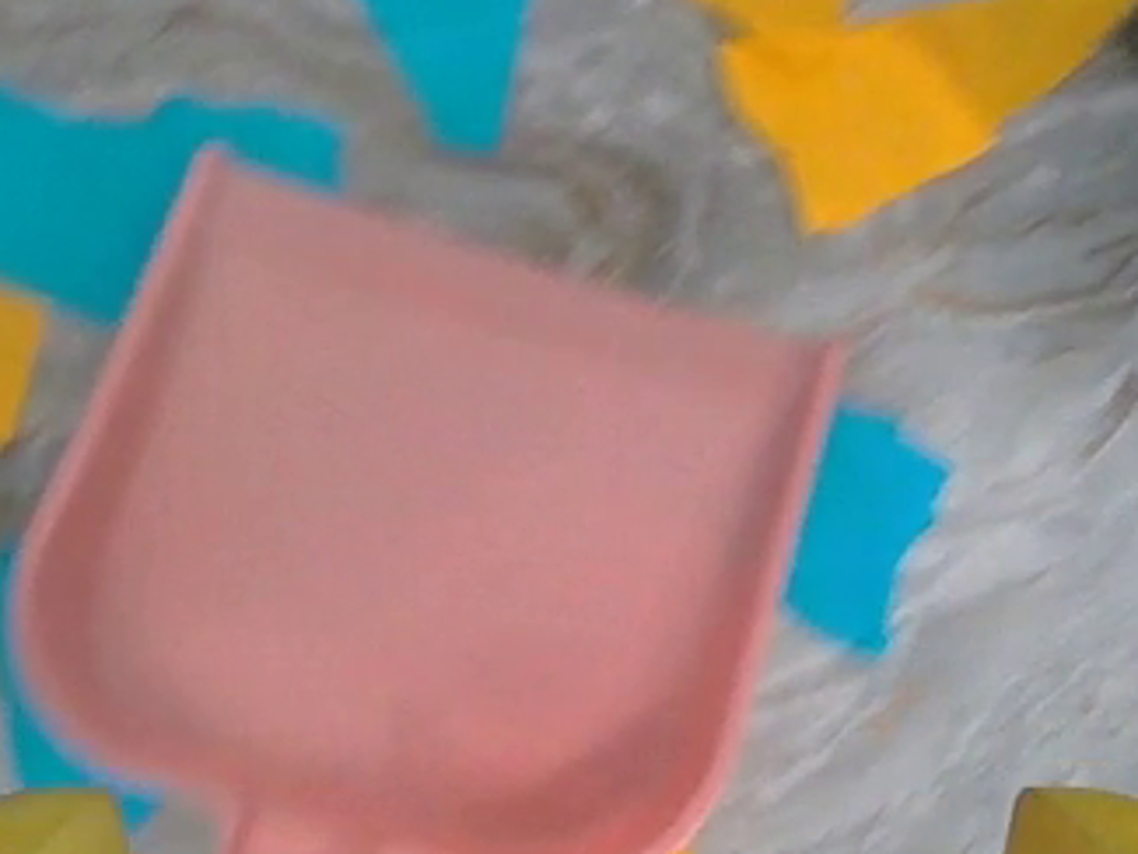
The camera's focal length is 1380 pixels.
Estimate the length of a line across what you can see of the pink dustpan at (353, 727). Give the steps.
Physical size ≈ 12.8 cm
Opposite edges: (18, 626), (691, 830)
Apparent size = sqrt((691 - 18)^2 + (830 - 626)^2) = 703 px
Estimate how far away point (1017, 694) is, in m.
0.278
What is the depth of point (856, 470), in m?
0.290
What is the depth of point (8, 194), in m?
0.306
